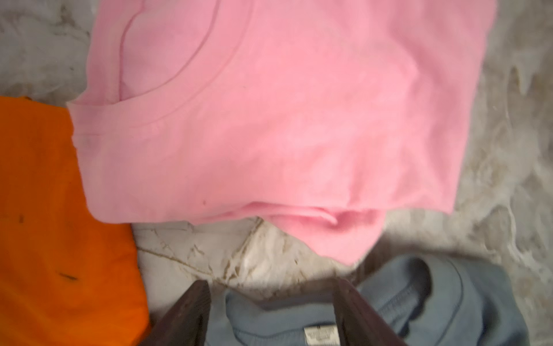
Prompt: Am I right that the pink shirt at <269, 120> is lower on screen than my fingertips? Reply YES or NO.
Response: NO.

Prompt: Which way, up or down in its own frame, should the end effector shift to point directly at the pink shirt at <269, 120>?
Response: Move the gripper up.

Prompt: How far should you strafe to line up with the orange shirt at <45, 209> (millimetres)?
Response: 157 mm left, approximately.

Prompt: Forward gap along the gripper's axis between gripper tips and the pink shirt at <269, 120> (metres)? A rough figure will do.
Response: Something like 0.06 m.

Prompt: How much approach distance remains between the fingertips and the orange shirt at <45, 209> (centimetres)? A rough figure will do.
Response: 5 cm from the fingertips.

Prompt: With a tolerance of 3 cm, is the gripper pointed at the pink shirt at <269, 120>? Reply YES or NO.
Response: NO.

